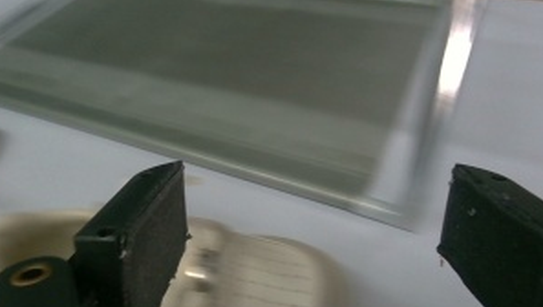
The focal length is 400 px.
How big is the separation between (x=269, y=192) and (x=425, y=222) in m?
0.092

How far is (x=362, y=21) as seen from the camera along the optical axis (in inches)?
14.73

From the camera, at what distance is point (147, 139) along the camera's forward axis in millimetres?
290

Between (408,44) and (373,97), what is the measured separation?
0.255ft

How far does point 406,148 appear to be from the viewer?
25.9 centimetres

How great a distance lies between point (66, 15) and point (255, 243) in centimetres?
39.8

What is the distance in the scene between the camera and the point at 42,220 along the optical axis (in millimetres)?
180

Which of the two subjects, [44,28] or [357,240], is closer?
[357,240]

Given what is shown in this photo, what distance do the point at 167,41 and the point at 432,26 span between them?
246mm

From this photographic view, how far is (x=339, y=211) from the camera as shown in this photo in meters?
0.232

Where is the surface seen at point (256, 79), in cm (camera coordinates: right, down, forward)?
(-1.2, -6.0, 33.0)

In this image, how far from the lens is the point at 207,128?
0.967 ft

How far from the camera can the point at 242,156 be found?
0.267 m

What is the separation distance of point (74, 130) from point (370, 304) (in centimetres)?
25.7

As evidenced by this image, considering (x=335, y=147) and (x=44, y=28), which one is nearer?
(x=335, y=147)

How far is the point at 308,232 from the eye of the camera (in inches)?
8.80

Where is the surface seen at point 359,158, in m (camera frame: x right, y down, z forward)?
(0.057, 0.003, 0.256)

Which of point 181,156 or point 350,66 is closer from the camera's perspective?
point 181,156

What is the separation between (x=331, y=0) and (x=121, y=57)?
214mm

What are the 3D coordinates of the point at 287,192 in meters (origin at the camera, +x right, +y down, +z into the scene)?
(0.010, 0.024, 0.246)

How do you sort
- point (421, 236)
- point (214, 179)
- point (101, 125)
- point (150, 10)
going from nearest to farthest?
1. point (421, 236)
2. point (214, 179)
3. point (101, 125)
4. point (150, 10)

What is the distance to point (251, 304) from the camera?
195 millimetres

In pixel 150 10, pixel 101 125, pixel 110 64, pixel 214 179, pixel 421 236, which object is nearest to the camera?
pixel 421 236
